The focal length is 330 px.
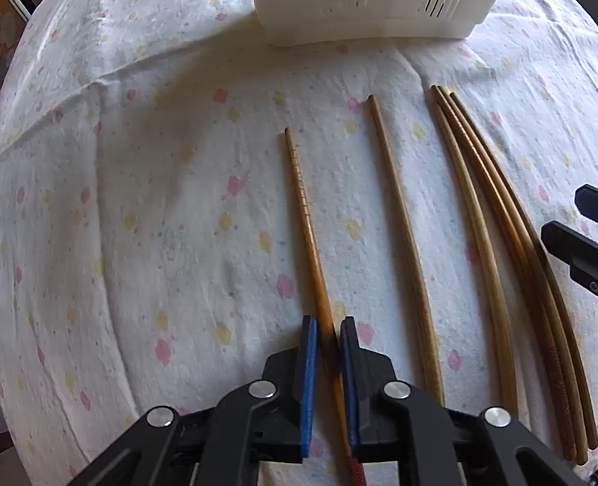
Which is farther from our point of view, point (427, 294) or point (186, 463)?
point (427, 294)

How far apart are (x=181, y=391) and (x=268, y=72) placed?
159 millimetres

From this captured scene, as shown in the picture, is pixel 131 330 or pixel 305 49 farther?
pixel 305 49

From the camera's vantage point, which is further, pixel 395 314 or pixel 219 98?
pixel 219 98

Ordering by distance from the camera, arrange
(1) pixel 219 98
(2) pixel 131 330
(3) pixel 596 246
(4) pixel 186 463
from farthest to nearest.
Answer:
(1) pixel 219 98 > (2) pixel 131 330 > (3) pixel 596 246 > (4) pixel 186 463

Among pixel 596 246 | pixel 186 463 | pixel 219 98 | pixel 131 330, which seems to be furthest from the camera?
pixel 219 98

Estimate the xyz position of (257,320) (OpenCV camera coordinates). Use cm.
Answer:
(-1.7, 3.1, 12.9)

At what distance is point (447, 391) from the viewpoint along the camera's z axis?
121 mm

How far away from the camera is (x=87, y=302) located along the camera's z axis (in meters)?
0.132

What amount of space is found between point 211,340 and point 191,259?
0.115 ft

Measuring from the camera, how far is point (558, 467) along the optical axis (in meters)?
0.040

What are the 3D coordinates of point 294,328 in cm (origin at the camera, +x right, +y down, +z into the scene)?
(-0.2, 3.4, 12.8)

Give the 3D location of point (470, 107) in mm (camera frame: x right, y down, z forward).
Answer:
(91, -74, 147)

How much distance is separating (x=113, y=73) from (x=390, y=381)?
0.216 meters

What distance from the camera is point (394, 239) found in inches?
5.28

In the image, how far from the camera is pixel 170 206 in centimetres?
13.9

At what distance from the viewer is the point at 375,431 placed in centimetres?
6.7

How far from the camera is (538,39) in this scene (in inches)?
6.31

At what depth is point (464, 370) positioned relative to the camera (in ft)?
0.400

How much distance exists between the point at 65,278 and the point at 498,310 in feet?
0.691

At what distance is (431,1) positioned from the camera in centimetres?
12.6

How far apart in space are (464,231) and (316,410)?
10.2 centimetres

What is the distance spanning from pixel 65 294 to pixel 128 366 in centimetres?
5.2
